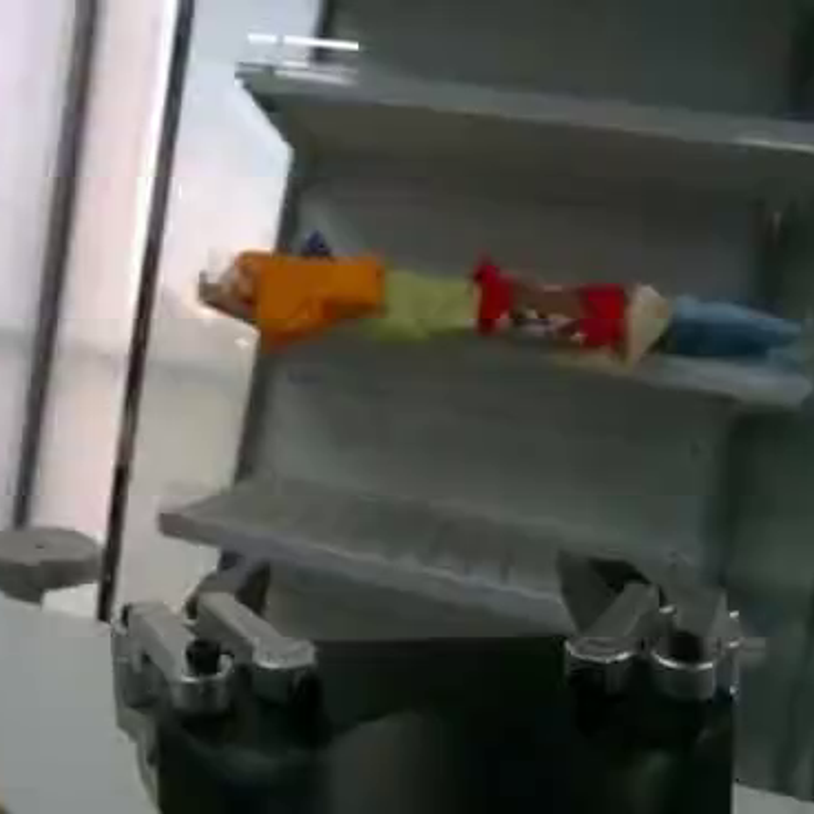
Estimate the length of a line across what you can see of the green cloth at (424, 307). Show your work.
True size ≈ 13.5 cm
Opposite edges: (383, 303), (476, 313)
Size in pixels = √((476 - 383)² + (313 - 303)²) = 94 px
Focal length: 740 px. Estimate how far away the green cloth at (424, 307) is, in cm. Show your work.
Depth = focal length × true size / size in pixels = 740 × 13.5 / 94 = 106.3 cm
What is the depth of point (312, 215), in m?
1.484
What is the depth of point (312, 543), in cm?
110.4
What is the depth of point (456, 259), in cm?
143.3
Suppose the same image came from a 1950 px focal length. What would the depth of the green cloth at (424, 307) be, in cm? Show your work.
Depth = focal length × true size / size in pixels = 1950 × 13.5 / 94 = 280.1 cm
